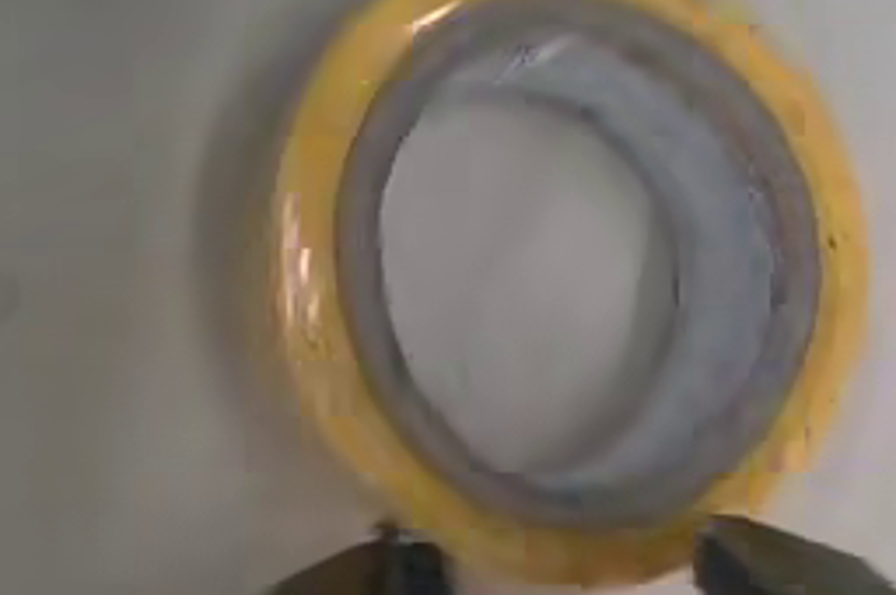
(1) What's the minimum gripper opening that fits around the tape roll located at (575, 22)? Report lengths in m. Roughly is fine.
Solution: 0.05 meters.
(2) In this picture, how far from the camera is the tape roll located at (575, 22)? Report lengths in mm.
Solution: 113 millimeters.
